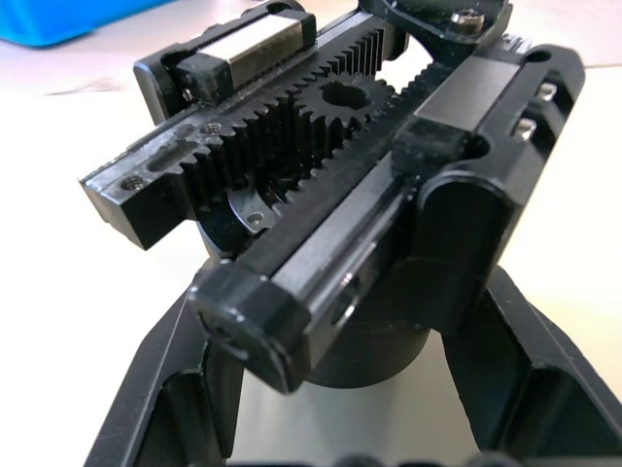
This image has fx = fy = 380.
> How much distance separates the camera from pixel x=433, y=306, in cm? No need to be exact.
approximately 6 centimeters
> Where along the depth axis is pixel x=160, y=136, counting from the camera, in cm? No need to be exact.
approximately 6 centimeters
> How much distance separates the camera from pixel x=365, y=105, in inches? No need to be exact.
approximately 3 inches
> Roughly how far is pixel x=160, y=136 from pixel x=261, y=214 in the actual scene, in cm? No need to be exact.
approximately 2 centimeters
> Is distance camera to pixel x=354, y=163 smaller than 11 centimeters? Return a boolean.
true
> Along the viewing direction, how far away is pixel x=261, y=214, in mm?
approximately 71 millimeters
